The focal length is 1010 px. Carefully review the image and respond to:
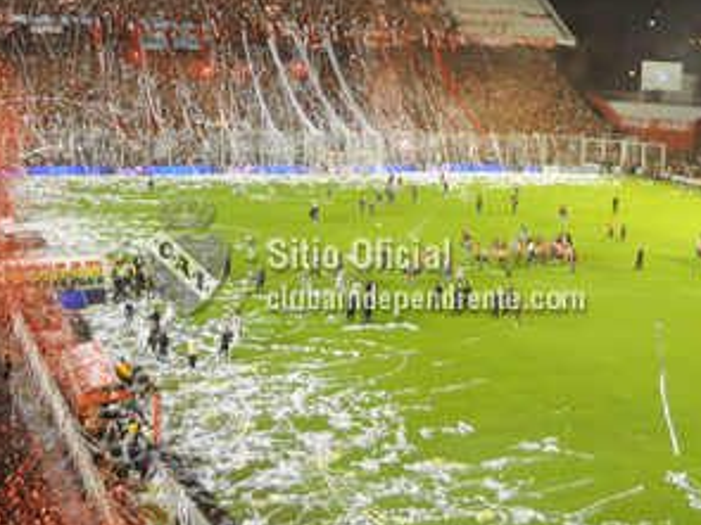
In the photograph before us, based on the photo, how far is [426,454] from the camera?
58.2ft

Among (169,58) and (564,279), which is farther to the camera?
(169,58)

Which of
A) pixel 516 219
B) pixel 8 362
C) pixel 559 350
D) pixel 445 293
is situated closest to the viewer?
pixel 8 362

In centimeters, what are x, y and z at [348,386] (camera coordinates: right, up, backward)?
(-5, -260, -2135)

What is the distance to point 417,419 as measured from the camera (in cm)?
1952

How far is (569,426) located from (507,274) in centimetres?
1387

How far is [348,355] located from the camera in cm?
2363

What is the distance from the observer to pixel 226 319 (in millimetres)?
26138

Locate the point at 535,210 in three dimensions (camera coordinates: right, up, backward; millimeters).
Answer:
(8702, 2453, -47564)

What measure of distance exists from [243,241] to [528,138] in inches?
1382

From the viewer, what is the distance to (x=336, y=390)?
2099 cm

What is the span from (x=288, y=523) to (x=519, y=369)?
9456 mm

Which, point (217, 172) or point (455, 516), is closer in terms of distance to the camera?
point (455, 516)

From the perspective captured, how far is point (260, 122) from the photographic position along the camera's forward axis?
201 feet

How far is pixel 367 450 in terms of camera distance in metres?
17.9

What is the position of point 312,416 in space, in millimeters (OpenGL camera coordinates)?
(-728, -2963, -19425)

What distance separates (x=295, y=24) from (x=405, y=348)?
50778mm

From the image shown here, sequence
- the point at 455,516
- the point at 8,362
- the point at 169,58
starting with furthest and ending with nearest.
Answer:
the point at 169,58
the point at 8,362
the point at 455,516

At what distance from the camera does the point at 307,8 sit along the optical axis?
239 feet

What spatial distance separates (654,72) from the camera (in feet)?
236

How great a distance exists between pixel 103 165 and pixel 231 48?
1802cm

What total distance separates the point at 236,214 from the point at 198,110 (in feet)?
66.9

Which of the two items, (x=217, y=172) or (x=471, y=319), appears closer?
(x=471, y=319)
